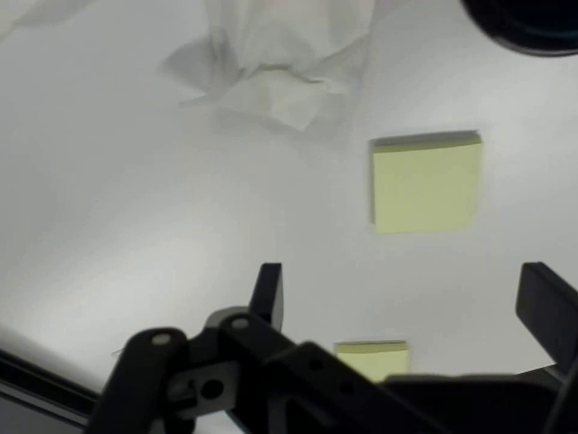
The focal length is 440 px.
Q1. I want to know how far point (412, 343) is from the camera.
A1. 48.7 cm.

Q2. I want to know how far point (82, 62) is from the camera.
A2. 30.1 cm.

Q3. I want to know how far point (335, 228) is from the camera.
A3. 38.2 cm.

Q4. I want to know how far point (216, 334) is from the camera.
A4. 11.5 cm.

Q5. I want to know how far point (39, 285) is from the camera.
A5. 45.4 cm.

